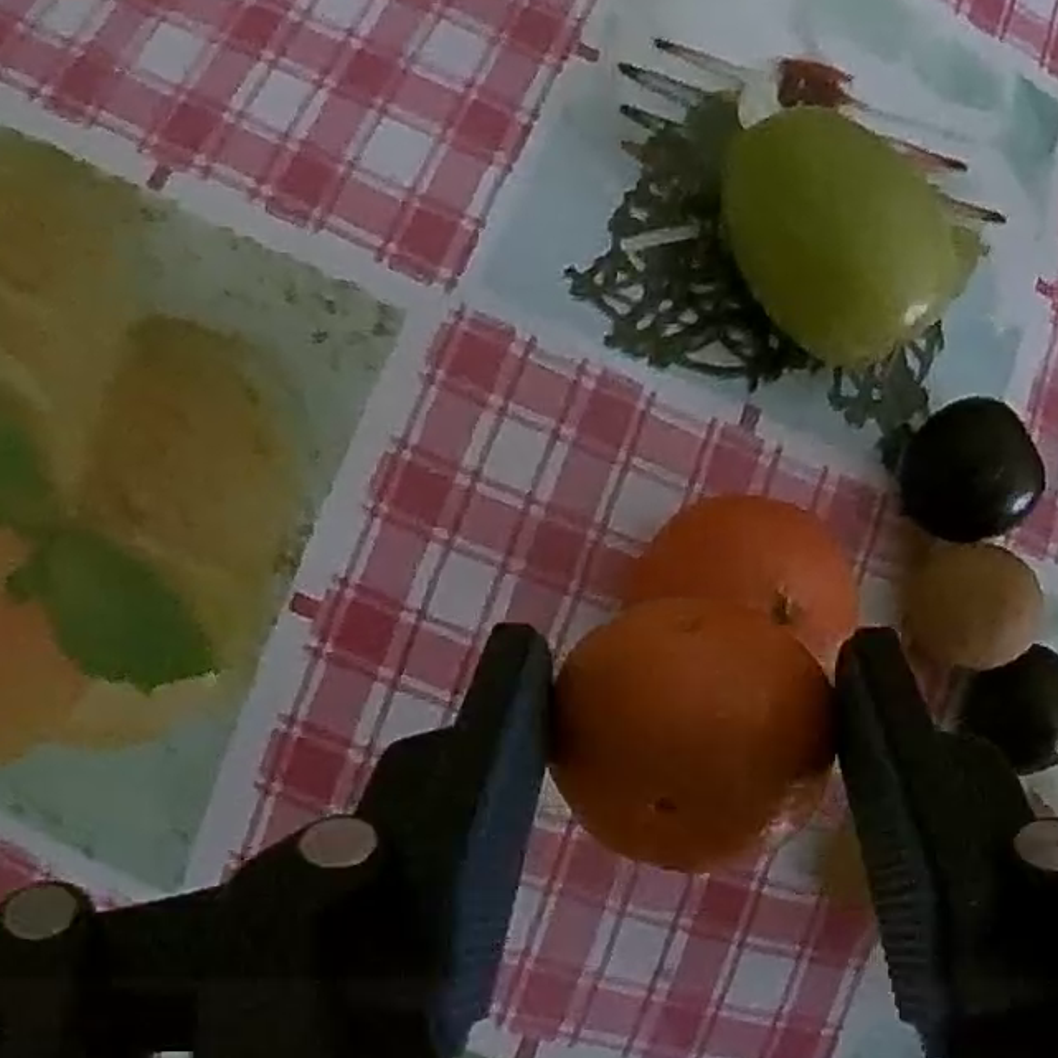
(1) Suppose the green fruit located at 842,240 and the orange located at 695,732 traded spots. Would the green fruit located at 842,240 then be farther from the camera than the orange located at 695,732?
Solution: no
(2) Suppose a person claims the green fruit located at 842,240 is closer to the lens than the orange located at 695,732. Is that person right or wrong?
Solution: wrong
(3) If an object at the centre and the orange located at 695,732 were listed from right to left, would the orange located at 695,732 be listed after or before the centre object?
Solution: before
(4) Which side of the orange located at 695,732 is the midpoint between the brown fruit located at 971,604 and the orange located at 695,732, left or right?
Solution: right
